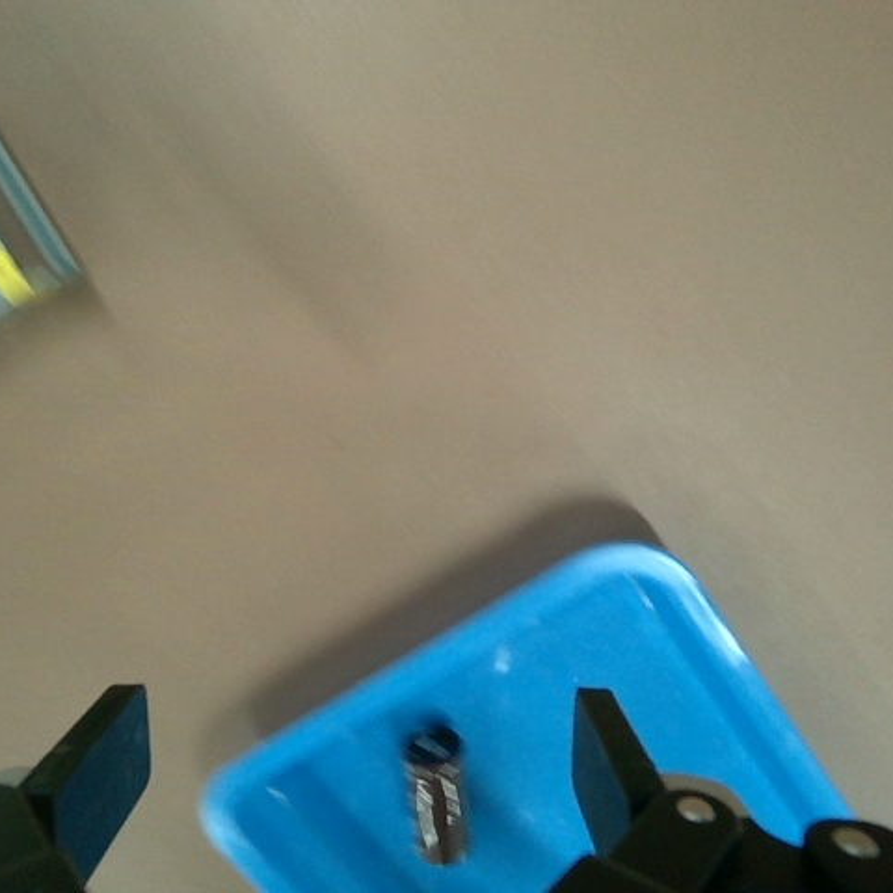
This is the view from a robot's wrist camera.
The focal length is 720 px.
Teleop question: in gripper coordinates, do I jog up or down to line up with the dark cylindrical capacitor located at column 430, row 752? Down.
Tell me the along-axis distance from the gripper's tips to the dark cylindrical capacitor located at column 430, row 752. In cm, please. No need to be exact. 17 cm.
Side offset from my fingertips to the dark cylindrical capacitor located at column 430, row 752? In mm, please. 22 mm to the right.
